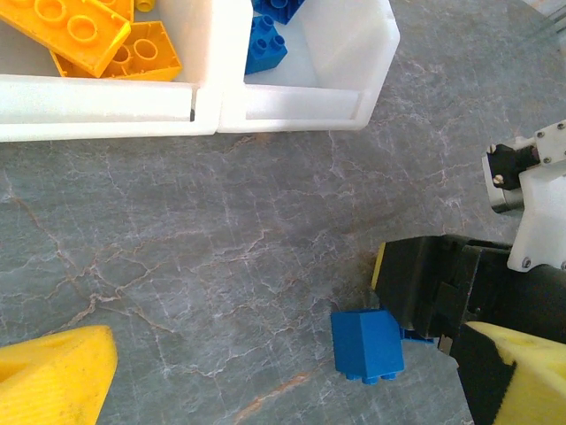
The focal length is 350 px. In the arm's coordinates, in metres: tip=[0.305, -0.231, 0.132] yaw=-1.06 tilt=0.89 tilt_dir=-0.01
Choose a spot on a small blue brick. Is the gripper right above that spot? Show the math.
Small blue brick: at (268, 50)
Going straight down, the gripper lands at: (174, 330)
Gap right in the picture ≈ 0.047 m
Gap up in the picture ≈ 0.189 m
Picture right, in the arm's axes = (cos(yaw), sin(yaw)) = (cos(-1.06), sin(-1.06)) = (0.489, -0.872)
Picture up, in the arm's axes = (-sin(yaw), cos(yaw)) = (0.872, 0.489)
Move = gap right × picture right + gap up × picture up = 0.047 × (0.489, -0.872) + 0.189 × (0.872, 0.489) = (0.188, 0.051) m
New position = tip + move = (0.305, -0.231) + (0.188, 0.051) = (0.493, -0.180) m
Length of the move = √(0.188² + 0.051²) = 0.195 m
Lined up (within 0.02 m)? 0.195 ≥ 0.02, so no
